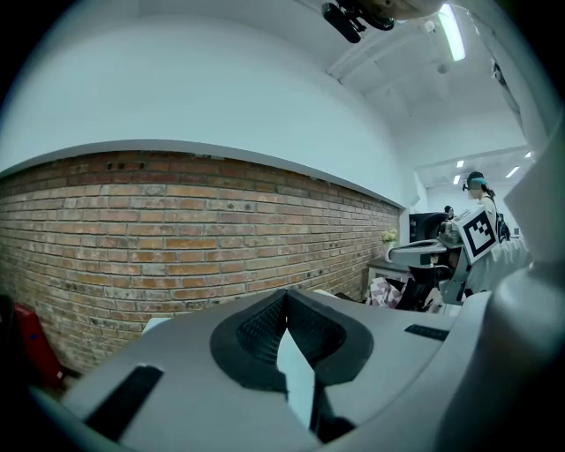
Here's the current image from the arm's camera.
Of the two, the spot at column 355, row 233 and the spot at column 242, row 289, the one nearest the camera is the spot at column 242, row 289.
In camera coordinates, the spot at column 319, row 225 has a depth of 880 millimeters.
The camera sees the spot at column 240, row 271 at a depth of 615 millimeters.
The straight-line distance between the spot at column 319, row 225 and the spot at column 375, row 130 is 1649 millimeters.
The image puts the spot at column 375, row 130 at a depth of 1327 millimeters.
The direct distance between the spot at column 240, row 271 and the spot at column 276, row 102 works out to 936 millimeters.
